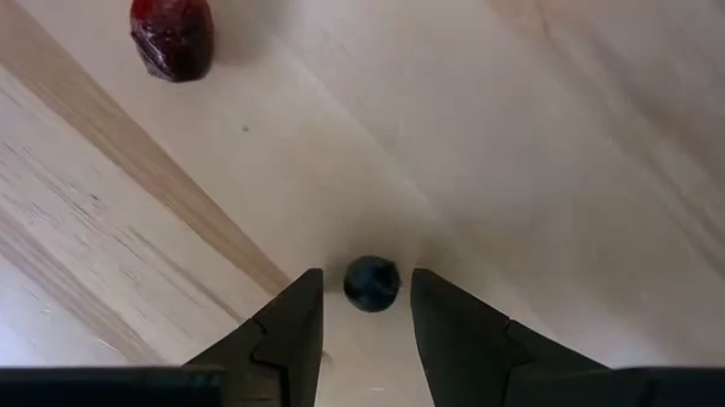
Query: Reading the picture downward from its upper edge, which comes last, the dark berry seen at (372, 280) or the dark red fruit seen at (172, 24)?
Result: The dark berry
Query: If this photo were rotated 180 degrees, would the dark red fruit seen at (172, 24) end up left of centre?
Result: No
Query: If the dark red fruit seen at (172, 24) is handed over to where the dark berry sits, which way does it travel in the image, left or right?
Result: Right
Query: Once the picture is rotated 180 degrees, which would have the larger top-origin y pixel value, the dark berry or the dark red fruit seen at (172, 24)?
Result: The dark red fruit
